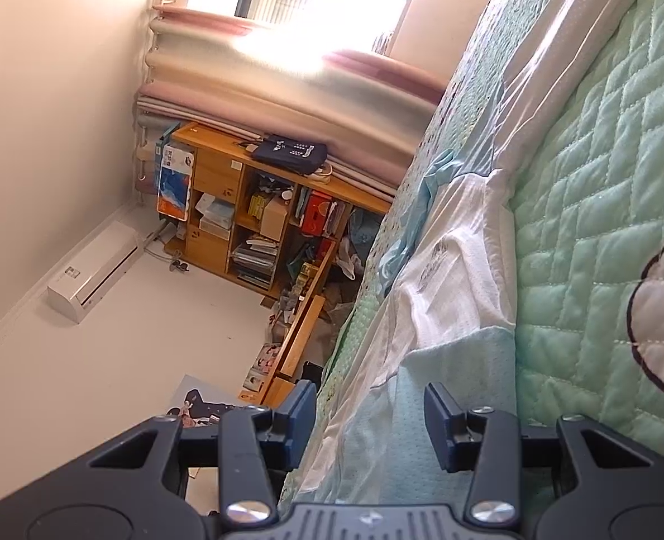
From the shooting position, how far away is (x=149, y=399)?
209.6 cm

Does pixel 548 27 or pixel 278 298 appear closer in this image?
pixel 548 27

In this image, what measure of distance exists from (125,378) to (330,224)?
1516mm

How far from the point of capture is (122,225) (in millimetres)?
2863

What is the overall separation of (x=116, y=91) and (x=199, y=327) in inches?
66.61

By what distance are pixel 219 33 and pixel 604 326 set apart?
2717 mm

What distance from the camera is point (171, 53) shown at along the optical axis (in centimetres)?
242.2

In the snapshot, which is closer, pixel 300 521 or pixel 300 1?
pixel 300 521

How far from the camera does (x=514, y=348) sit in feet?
0.529

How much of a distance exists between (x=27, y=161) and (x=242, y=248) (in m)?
1.539

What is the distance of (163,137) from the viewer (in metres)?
2.449

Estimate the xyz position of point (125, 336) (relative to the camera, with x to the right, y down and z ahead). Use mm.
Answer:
(-1285, 388, 2338)

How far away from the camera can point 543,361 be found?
14.7 centimetres

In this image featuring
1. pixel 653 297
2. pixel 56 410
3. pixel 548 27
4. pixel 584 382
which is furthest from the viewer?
pixel 56 410

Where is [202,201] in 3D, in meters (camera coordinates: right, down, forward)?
(-0.855, -0.453, 2.651)

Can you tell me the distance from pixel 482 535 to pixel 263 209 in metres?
2.642

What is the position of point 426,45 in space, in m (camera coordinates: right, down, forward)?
(0.506, -1.286, 2.089)

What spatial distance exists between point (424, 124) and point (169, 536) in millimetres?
2395

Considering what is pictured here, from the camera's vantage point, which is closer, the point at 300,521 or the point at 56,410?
the point at 300,521

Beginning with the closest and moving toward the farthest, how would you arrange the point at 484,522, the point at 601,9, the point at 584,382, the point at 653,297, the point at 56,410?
the point at 484,522
the point at 653,297
the point at 584,382
the point at 601,9
the point at 56,410

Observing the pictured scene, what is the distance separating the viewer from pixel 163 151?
249.4cm

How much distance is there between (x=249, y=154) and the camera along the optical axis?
242.2 cm

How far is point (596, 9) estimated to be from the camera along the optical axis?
0.154 m
